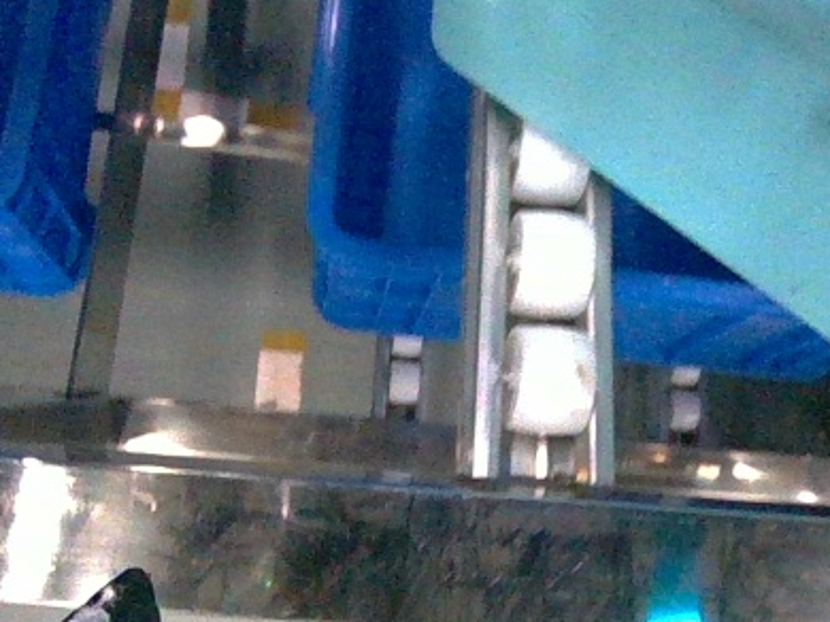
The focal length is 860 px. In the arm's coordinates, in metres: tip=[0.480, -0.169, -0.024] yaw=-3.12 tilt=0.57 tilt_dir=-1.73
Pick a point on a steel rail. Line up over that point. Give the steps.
Steel rail: at (384, 522)
Going straight down, the gripper lands at: (423, 500)
Error right in the image ≈ -0.010 m
Error up in the image ≈ -0.006 m
Image right, in the arm's axes = (cos(yaw), sin(yaw)) = (cos(-3.12), sin(-3.12)) = (-1.000, -0.022)
Image up, in the arm's axes = (-sin(yaw), cos(yaw)) = (0.022, -1.000)
Move = error right · image right + error up · image up = -0.010 · (-1.000, -0.022) + (-0.006) · (0.022, -1.000) = (0.010, 0.006) m
Target = tip + move = (0.480, -0.169) + (0.010, 0.006) = (0.490, -0.163) m
Distance to move = √(0.010² + 0.006²) = 0.012 m
Lined up before the move (within 0.02 m)? 0.012 < 0.02, so yes
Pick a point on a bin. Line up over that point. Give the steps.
Bin: at (809, 84)
Going straight down, the gripper lands at: (423, 500)
Error right in the image ≈ 0.076 m
Error up in the image ≈ 0.086 m
Image right, in the arm's axes = (cos(yaw), sin(yaw)) = (cos(-3.12), sin(-3.12)) = (-1.000, -0.022)
Image up, in the arm's axes = (-sin(yaw), cos(yaw)) = (0.022, -1.000)
Move = error right · image right + error up · image up = 0.076 · (-1.000, -0.022) + 0.086 · (0.022, -1.000) = (-0.074, -0.088) m
Target = tip + move = (0.480, -0.169) + (-0.074, -0.088) = (0.406, -0.257) m
Distance to move = √((-0.074)² + (-0.088)²) = 0.115 m
Lined up before the move (within 0.02 m)? 0.115 ≥ 0.02, so no
